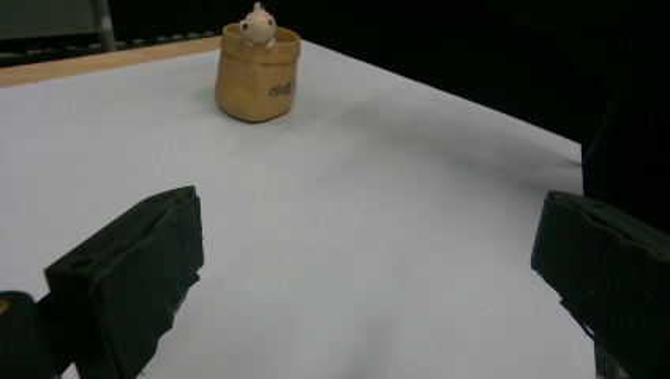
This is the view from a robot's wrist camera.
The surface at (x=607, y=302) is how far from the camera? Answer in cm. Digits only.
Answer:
6.8
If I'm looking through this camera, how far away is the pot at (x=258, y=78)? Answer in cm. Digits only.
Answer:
31.9
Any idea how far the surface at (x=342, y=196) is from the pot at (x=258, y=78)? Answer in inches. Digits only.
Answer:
5.5
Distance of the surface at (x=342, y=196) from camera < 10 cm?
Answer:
No
